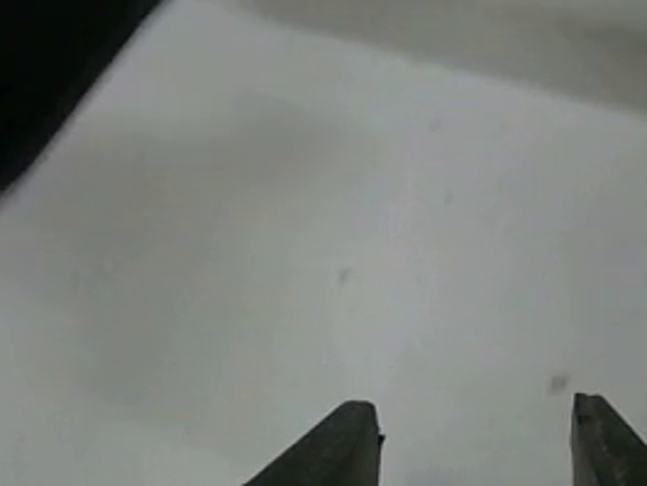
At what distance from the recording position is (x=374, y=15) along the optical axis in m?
0.282

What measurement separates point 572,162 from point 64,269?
0.175 m

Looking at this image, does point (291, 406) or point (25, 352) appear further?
point (25, 352)

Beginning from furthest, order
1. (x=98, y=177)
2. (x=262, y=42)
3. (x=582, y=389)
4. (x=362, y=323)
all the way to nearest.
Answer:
(x=98, y=177) → (x=262, y=42) → (x=362, y=323) → (x=582, y=389)

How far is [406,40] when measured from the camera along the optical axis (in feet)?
0.903

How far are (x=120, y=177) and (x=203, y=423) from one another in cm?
8.6

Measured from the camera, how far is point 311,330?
0.278m

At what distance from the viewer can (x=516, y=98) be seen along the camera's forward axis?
25.3 cm

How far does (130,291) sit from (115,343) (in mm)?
17

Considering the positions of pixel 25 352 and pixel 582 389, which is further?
pixel 25 352

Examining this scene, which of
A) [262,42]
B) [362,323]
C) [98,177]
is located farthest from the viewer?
[98,177]

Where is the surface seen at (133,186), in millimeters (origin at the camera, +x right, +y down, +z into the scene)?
(-59, -17, 324)

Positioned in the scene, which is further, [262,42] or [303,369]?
[262,42]

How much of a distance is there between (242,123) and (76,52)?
0.456 feet

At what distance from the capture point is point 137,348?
1.023 ft

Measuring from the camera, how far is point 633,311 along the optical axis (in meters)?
0.226

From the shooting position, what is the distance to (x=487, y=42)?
261mm

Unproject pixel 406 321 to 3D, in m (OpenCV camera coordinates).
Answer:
(0.023, 0.021, 0.261)

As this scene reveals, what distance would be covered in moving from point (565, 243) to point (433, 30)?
7.3cm

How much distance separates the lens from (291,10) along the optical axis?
0.300 metres

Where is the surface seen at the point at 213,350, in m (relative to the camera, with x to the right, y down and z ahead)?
(-0.031, 0.032, 0.295)

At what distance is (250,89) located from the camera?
11.94 inches

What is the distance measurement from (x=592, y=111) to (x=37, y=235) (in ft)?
0.636
